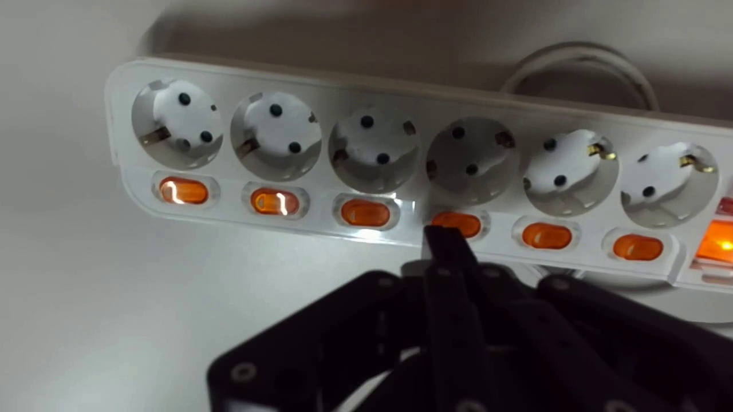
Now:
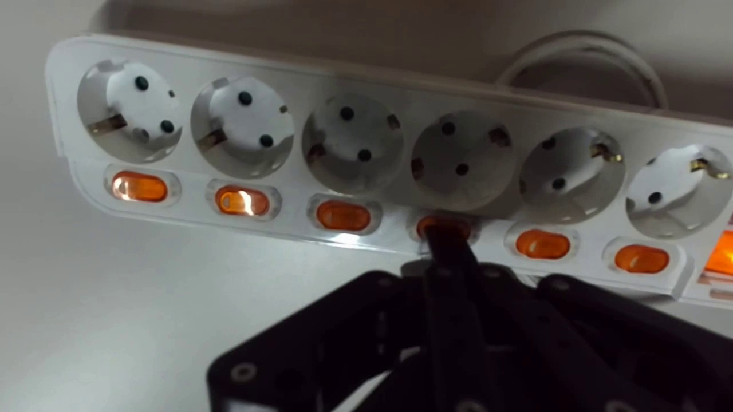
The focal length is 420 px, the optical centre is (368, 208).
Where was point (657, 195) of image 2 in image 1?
[651, 189]
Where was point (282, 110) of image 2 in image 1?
[310, 119]
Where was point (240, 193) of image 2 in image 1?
[273, 194]
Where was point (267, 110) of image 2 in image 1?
[296, 120]
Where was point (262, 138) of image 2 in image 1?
[291, 145]
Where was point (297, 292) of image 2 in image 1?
[320, 287]
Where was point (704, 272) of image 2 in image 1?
[696, 258]
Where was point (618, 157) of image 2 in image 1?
[612, 155]
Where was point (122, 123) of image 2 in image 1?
[167, 135]
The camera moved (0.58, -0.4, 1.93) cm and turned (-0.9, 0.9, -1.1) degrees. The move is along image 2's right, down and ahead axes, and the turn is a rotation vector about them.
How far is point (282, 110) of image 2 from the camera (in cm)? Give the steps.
Match in image 1: (310, 119)
Lens distortion: small
Corrected for the turn = (310, 119) rotated by (0.9, -0.9, 1.1) degrees = (305, 111)
Parallax in x = 305 − 282 = 23 px
Pixels from centre = 305 − 368 = -63 px
Depth = (focal length × move right − pixels from centre × move ahead) ÷ parallax = (420 × 0.58 − (-63) × 1.93) ÷ 23 = (243.6 − (-121.59)) ÷ 23 = 365.19 ÷ 23 = 15.9 cm
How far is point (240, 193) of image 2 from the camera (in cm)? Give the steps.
Match in image 1: (273, 194)
Lens distortion: small
Corrected for the turn = (273, 194) rotated by (0.9, -0.9, 1.1) degrees = (266, 185)
Parallax in x = 266 − 240 = 26 px
Pixels from centre = 266 − 368 = -102 px
Depth = (focal length × move right − pixels from centre × move ahead) ÷ parallax = (420 × 0.58 − (-102) × 1.93) ÷ 26 = (243.6 − (-196.86)) ÷ 26 = 440.46 ÷ 26 = 16.9 cm
